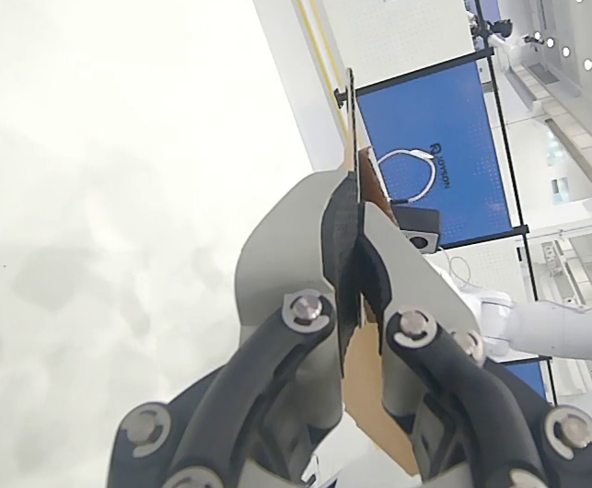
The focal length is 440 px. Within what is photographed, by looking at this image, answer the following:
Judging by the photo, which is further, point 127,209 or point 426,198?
point 426,198

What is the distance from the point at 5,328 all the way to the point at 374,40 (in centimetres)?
311.6

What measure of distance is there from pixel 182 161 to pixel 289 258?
447mm

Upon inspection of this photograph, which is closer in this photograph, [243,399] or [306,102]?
[243,399]

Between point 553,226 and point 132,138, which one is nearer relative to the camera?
point 132,138

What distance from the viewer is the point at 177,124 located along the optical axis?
52.0 cm

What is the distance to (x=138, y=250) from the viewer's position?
0.439m

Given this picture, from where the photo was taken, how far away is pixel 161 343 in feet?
1.467

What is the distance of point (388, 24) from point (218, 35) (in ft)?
8.645

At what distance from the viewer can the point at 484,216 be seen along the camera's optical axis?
3425 millimetres

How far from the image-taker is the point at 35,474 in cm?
31.8

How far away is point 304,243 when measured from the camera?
0.107 metres

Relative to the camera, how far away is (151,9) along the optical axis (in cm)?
50.5

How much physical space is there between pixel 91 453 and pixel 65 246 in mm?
158

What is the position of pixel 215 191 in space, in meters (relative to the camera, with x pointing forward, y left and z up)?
(0.573, 0.101, 0.066)

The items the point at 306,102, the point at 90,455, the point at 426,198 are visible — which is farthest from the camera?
the point at 426,198

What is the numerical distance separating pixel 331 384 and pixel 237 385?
0.024m

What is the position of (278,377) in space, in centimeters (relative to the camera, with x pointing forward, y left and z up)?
(8.4, 0.3, -2.4)

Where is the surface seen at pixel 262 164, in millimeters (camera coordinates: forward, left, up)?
(707, 52, 126)

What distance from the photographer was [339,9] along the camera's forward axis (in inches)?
115.27

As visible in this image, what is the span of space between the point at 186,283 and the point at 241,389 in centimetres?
42.9

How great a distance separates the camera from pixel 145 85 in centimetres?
47.9

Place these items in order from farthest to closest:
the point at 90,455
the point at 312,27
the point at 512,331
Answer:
the point at 312,27, the point at 512,331, the point at 90,455
